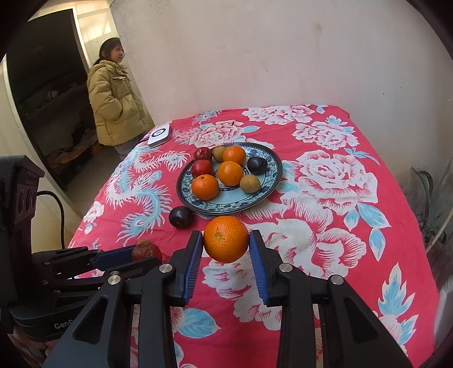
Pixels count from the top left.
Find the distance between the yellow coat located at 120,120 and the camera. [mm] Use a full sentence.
The yellow coat located at 120,120 appears at a camera distance of 779 millimetres.
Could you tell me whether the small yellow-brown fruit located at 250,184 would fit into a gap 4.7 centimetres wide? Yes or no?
yes
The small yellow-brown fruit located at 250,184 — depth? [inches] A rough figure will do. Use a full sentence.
In this image, the depth of the small yellow-brown fruit located at 250,184 is roughly 8 inches.
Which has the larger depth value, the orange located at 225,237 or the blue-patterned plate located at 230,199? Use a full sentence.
Between the orange located at 225,237 and the blue-patterned plate located at 230,199, the more distant from the lens is the blue-patterned plate.
